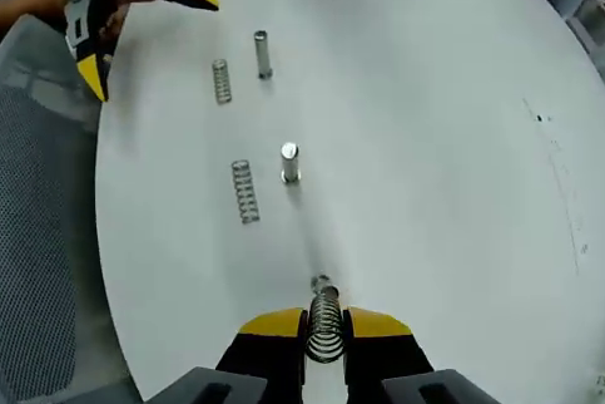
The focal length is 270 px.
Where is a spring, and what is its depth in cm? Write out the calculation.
Location: (239, 168)
Edge pixels: (238, 160), (251, 222)
Span in pixels = sqrt((251 - 238)**2 + (222 - 160)**2) = 63 px
Physical span ~ 5.6 cm
Depth = focal length * physical span / span in pixels = 270 * 5.6 / 63 = 24.0 cm
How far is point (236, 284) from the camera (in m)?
0.20
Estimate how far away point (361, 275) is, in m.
0.21
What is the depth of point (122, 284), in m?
0.19
